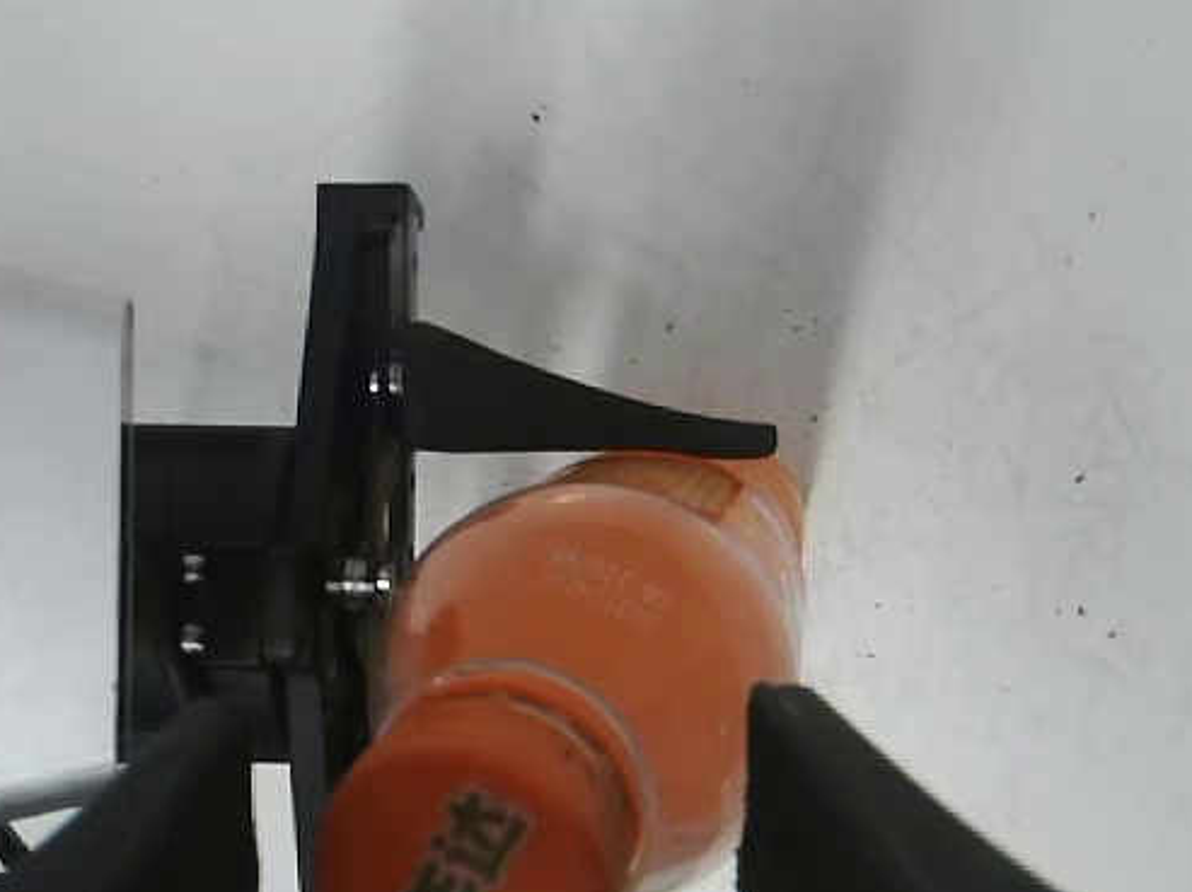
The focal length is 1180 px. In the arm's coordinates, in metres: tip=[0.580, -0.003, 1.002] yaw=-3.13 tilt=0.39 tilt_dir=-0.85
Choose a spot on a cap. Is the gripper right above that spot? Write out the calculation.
Cap: pixel (479, 883)
Spot straight below the gripper: (501, 785)
Offset right in the image ≈ 0.003 m
Offset up in the image ≈ -0.002 m
Image right, in the arm's axes = (cos(yaw), sin(yaw)) = (cos(-3.13), sin(-3.13)) = (-1.000, -0.012)
Image up, in the arm's axes = (-sin(yaw), cos(yaw)) = (0.012, -1.000)
Move = offset right × image right + offset up × image up = 0.003 × (-1.000, -0.012) + (-0.002) × (0.012, -1.000) = (-0.003, 0.002) m
Goal = tip + move = (0.580, -0.003) + (-0.003, 0.002) = (0.577, -0.001) m
Distance to move = √((-0.003)² + 0.002²) = 0.004 m
Lined up (within 0.02 m)? 0.004 < 0.02, so yes
